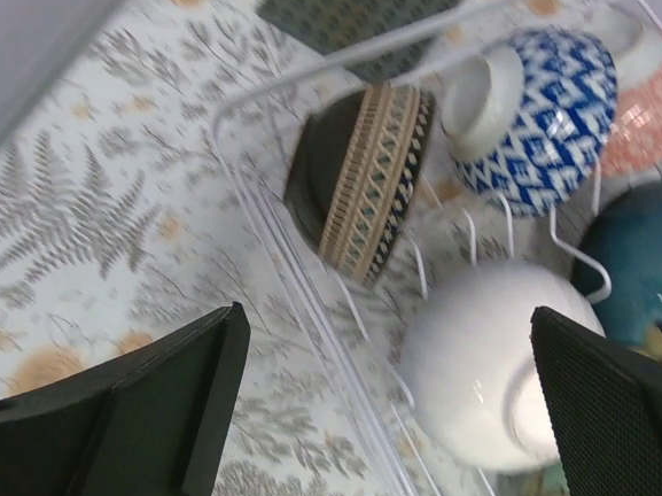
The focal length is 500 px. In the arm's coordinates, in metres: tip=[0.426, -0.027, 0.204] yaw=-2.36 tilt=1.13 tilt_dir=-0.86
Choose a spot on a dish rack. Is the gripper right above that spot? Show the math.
Dish rack: pixel (365, 381)
Going straight down, the gripper lands at: (348, 348)
Offset right in the picture ~ 0.012 m
Offset up in the picture ~ -0.022 m
Picture right, in the arm's axes = (cos(yaw), sin(yaw)) = (cos(-2.36), sin(-2.36)) = (-0.710, -0.704)
Picture up, in the arm's axes = (-sin(yaw), cos(yaw)) = (0.704, -0.710)
Move = offset right * picture right + offset up * picture up = 0.012 * (-0.710, -0.704) + (-0.022) * (0.704, -0.710) = (-0.024, 0.007) m
New position = tip + move = (0.426, -0.027) + (-0.024, 0.007) = (0.402, -0.020) m
Length of the move = sqrt((-0.024)**2 + 0.007**2) = 0.025 m
Lined up (within 0.02 m)? 0.025 >= 0.02, so no
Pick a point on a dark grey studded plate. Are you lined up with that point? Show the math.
Dark grey studded plate: pixel (332, 12)
Going straight down, the gripper lands at: (348, 348)
Offset right in the picture ~ -0.019 m
Offset up in the picture ~ 0.257 m
Picture right, in the arm's axes = (cos(yaw), sin(yaw)) = (cos(-2.36), sin(-2.36)) = (-0.710, -0.704)
Picture up, in the arm's axes = (-sin(yaw), cos(yaw)) = (0.704, -0.710)
Move = offset right * picture right + offset up * picture up = -0.019 * (-0.710, -0.704) + 0.257 * (0.704, -0.710) = (0.194, -0.169) m
New position = tip + move = (0.426, -0.027) + (0.194, -0.169) = (0.620, -0.196) m
Length of the move = sqrt(0.194**2 + (-0.169)**2) = 0.257 m
Lined up (within 0.02 m)? 0.257 >= 0.02, so no
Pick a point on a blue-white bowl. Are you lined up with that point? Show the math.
Blue-white bowl: pixel (531, 95)
Going straight down, the gripper lands at: (348, 348)
Offset right in the picture ~ 0.085 m
Offset up in the picture ~ 0.123 m
Picture right, in the arm's axes = (cos(yaw), sin(yaw)) = (cos(-2.36), sin(-2.36)) = (-0.710, -0.704)
Picture up, in the arm's axes = (-sin(yaw), cos(yaw)) = (0.704, -0.710)
Move = offset right * picture right + offset up * picture up = 0.085 * (-0.710, -0.704) + 0.123 * (0.704, -0.710) = (0.026, -0.147) m
New position = tip + move = (0.426, -0.027) + (0.026, -0.147) = (0.452, -0.174) m
Length of the move = sqrt(0.026**2 + (-0.147)**2) = 0.149 m
Lined up (within 0.02 m)? 0.149 >= 0.02, so no
